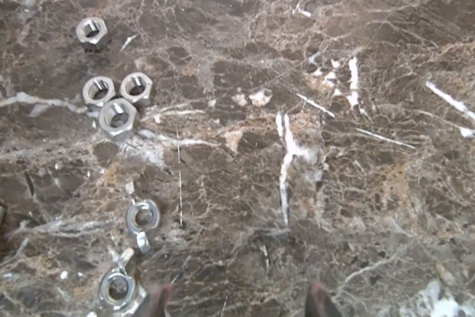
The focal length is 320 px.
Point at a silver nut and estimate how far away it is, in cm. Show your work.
Pixel: (92, 32)
Endpoints: (85, 18), (101, 49)
Size in the image = √((101 − 85)² + (49 − 18)²) = 35 px
Real size ≈ 2.7 cm
Distance = focal length × real size / size in the image = 320 × 2.7 / 35 = 24.7 cm
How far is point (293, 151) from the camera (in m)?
0.22
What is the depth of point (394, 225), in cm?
20.0
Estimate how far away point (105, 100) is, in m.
0.22
